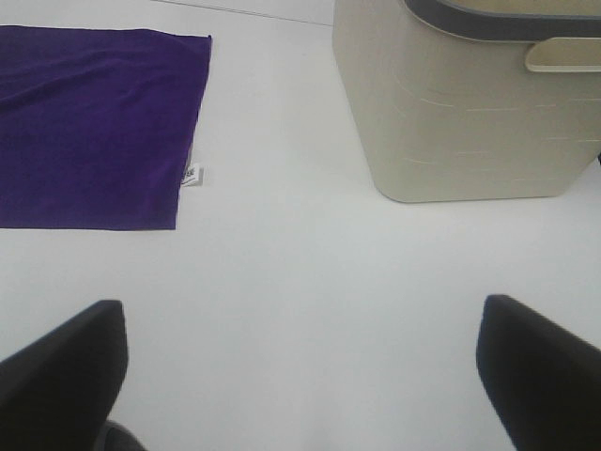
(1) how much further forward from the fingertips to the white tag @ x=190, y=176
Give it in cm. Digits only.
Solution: 35.6
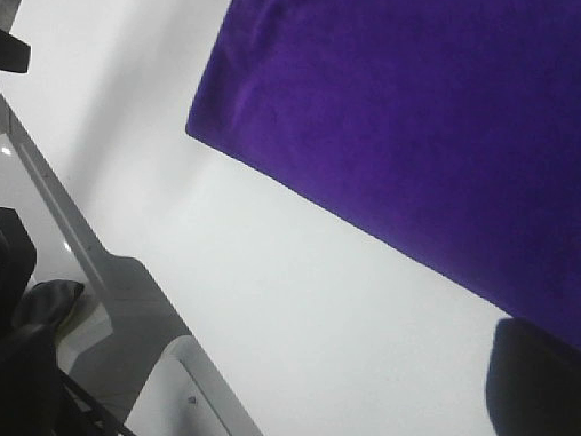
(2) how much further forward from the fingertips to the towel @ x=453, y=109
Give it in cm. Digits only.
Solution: 16.2
